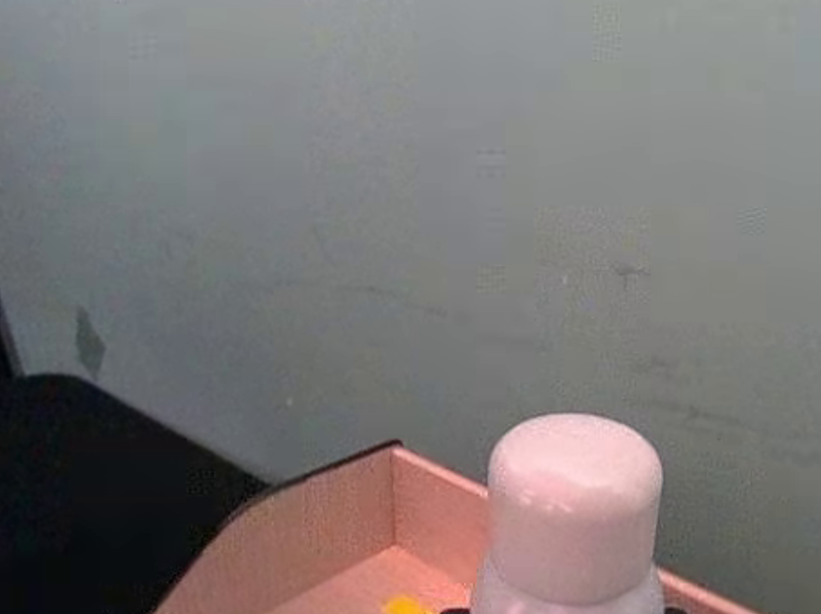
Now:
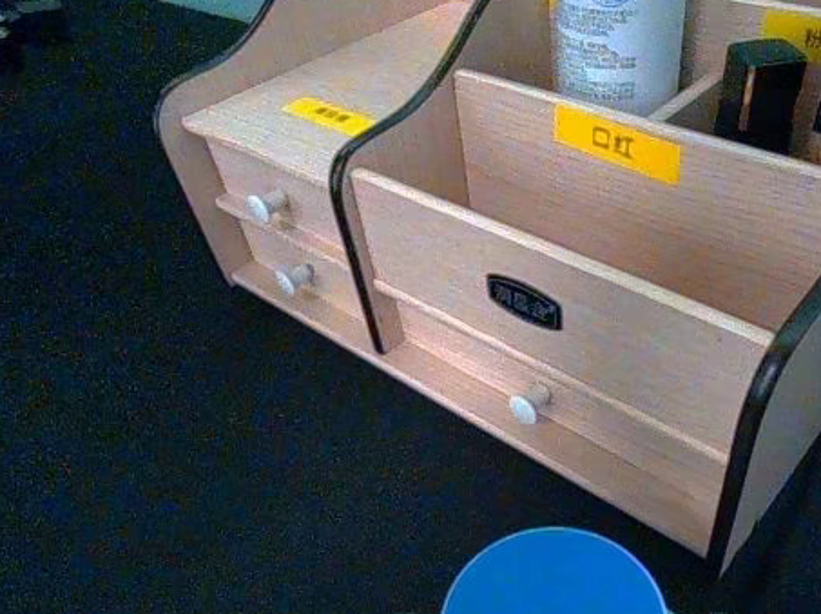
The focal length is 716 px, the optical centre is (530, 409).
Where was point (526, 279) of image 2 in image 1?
out of view
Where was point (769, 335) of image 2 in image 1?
out of view
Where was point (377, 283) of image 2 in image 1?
out of view
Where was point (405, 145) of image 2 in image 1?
out of view
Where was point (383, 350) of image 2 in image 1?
out of view
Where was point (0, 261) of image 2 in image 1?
out of view
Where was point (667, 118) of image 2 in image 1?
out of view
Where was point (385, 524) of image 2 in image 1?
out of view
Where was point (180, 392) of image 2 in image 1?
out of view
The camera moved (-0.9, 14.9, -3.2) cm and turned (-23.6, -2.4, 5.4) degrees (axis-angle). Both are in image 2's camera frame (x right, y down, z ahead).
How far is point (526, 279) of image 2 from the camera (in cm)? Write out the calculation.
Same point in image 1: out of view, so can't triangulate
Estimated depth ≈ 22.1 cm
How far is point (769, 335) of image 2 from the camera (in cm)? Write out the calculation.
Same point in image 1: out of view, so can't triangulate
Estimated depth ≈ 17.7 cm
